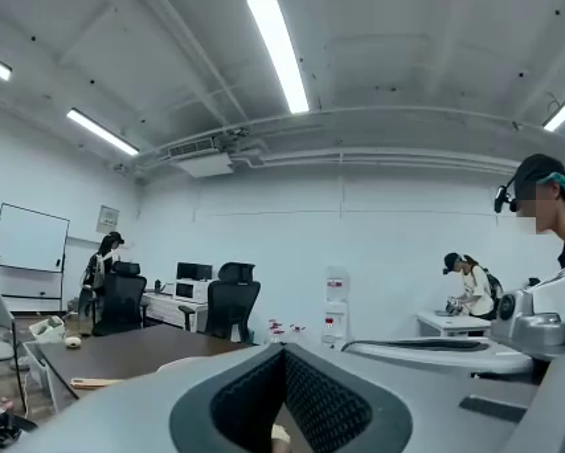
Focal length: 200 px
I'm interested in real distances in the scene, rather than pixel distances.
Measured point to point, point 286,297 and point 389,143 are 2.9 m apart.
The distance from the camera to point 173,139 comes out to 3.6 m.
In camera coordinates, point 369,134 has a depth of 3.0 m.
The distance between the lens and point 286,297 is 2.9 m.
Of point 389,143 and point 330,171, the more remote from the camera is point 330,171.
Point 364,207 has a depth from the camera of 3.1 m.
Point 249,103 lies at roughly 3.0 m from the camera.
